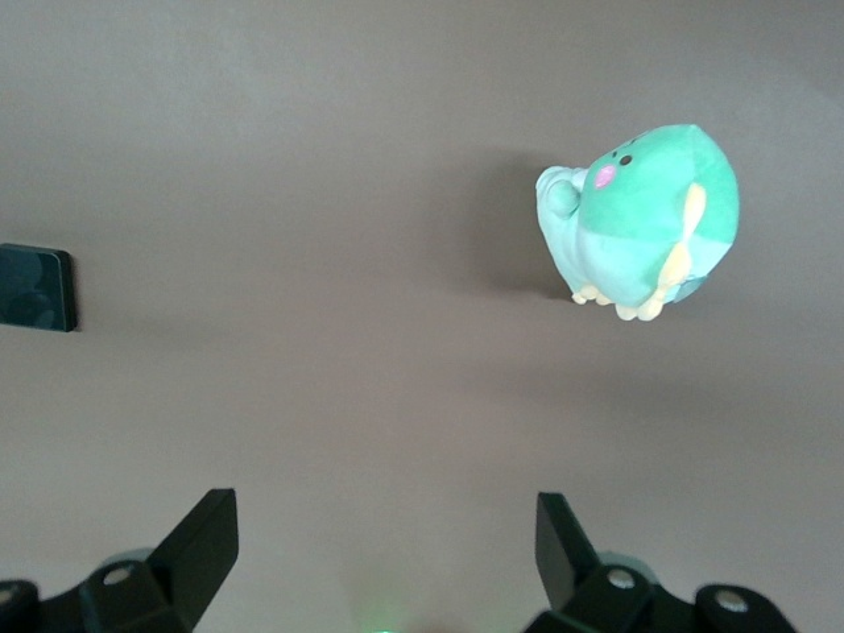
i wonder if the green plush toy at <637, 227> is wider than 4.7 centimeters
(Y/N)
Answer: Y
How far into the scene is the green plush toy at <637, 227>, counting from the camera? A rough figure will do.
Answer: The camera is 0.33 meters from the green plush toy at <637, 227>.
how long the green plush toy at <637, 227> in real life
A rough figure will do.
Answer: It's about 0.15 meters long.
